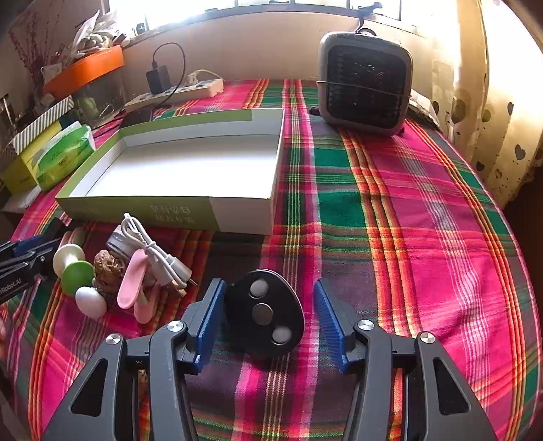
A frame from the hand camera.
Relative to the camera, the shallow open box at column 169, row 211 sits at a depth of 14.3 cm.
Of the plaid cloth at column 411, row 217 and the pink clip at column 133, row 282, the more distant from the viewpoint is the plaid cloth.
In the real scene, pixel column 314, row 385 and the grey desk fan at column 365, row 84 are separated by 28.4 cm, point to point.
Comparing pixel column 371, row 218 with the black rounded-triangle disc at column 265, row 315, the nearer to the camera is the black rounded-triangle disc at column 265, row 315.
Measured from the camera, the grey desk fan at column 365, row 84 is 20.2 cm away.
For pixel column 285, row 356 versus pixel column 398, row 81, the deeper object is pixel column 398, row 81.
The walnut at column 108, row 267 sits 11.0 cm from the camera.
